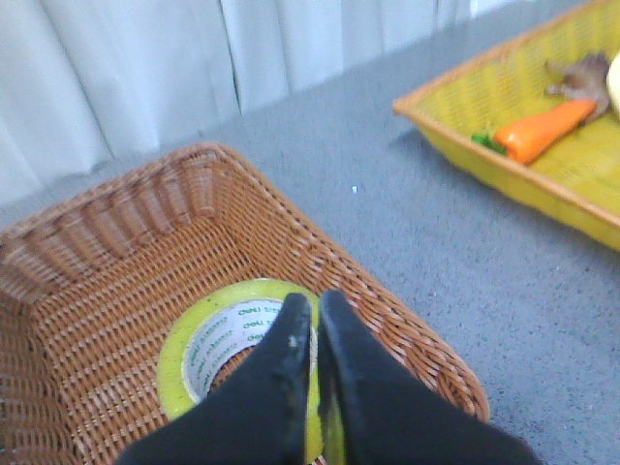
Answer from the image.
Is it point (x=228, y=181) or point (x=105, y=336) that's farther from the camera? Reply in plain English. The more distant is point (x=228, y=181).
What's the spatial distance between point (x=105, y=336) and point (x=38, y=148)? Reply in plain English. Roughly 241 millimetres.
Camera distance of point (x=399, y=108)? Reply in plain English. Maybe 458 millimetres.
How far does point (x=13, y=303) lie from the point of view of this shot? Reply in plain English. Looks like 373 millimetres.
